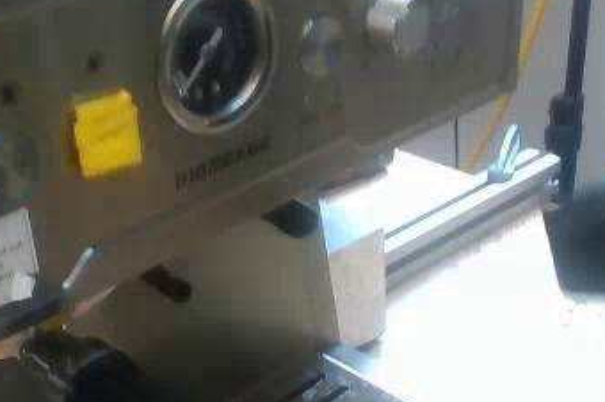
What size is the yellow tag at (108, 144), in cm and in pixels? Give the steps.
Real size ≈ 2.2 cm
Edge pixels: (99, 97), (115, 174)
Size in the image = √((115 - 99)² + (174 - 97)²) = 79 px
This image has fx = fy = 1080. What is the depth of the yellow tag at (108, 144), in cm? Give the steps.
Depth = focal length · real size / size in the image = 1080 · 2.2 / 79 = 30.1 cm
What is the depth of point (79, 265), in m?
0.305
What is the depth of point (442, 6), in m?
0.382
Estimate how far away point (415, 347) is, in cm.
65.9
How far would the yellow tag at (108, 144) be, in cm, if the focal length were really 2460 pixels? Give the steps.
Depth = focal length · real size / size in the image = 2460 · 2.2 / 79 = 68.5 cm
